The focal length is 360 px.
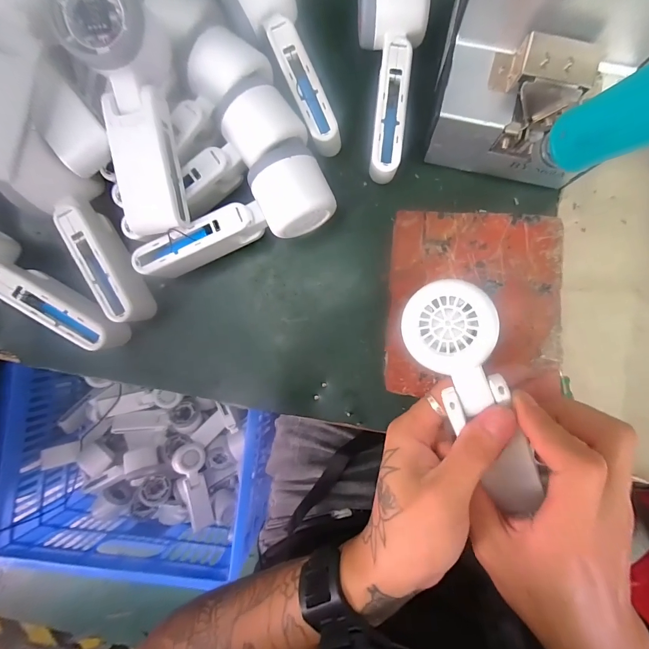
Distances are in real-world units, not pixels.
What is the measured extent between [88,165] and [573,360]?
0.424 m

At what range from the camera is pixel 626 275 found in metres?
0.286

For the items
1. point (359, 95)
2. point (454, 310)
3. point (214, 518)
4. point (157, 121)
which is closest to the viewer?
point (454, 310)

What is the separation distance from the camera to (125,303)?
30.2 cm

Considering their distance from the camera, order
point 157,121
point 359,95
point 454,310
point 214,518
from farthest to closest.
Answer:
point 214,518, point 359,95, point 157,121, point 454,310

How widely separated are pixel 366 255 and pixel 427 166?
96 mm

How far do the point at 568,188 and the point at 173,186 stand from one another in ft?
1.081

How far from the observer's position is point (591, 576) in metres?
0.179

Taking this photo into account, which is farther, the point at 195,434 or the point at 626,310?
the point at 195,434

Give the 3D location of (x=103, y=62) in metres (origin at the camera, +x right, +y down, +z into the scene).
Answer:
(-0.146, -0.176, 0.245)

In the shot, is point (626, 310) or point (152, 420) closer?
point (626, 310)

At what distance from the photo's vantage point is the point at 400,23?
268 millimetres

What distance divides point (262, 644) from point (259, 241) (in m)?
0.302

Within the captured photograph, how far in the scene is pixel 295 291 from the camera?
1.059 feet

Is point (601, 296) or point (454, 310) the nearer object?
point (454, 310)

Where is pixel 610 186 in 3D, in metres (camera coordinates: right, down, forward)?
(0.254, -0.123, 0.287)

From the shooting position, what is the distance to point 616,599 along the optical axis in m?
0.191

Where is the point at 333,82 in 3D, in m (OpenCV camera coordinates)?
(0.009, -0.214, 0.305)

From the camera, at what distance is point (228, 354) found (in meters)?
0.326

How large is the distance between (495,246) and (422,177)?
9.6 cm

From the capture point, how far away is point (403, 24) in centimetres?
26.8

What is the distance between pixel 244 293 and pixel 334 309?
0.081m

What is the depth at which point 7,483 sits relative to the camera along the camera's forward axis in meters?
0.687
